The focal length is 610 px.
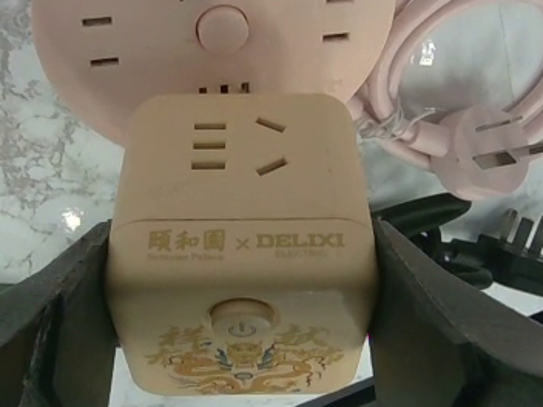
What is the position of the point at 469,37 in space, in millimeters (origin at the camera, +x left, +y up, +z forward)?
(-73, 61, 221)

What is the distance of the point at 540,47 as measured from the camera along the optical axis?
0.232 m

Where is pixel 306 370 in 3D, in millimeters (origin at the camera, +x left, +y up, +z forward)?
(-8, -39, 144)

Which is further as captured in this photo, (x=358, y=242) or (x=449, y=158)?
(x=449, y=158)

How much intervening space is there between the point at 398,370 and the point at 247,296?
31mm

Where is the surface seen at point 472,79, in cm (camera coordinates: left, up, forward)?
(-7.9, 4.9, 23.7)

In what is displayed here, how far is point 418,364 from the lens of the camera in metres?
0.097

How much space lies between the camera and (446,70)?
9.06 inches

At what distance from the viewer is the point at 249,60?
0.172 metres

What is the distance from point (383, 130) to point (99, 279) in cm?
13.5

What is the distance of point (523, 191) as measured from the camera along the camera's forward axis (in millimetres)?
301

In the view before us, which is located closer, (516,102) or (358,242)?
(358,242)

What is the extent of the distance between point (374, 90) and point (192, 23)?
3.06 inches

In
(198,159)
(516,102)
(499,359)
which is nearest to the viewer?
(499,359)

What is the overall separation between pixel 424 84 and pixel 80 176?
137 millimetres

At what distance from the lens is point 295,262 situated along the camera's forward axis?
4.64 inches

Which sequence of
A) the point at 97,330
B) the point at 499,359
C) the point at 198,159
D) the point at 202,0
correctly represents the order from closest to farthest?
the point at 499,359 < the point at 97,330 < the point at 198,159 < the point at 202,0

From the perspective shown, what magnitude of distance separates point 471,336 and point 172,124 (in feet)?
0.281

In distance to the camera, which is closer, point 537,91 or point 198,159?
point 198,159

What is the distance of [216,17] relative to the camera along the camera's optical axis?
0.159 meters

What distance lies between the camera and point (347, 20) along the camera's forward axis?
0.170 m

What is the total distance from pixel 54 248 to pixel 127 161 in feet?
0.455

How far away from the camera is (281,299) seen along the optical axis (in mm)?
121
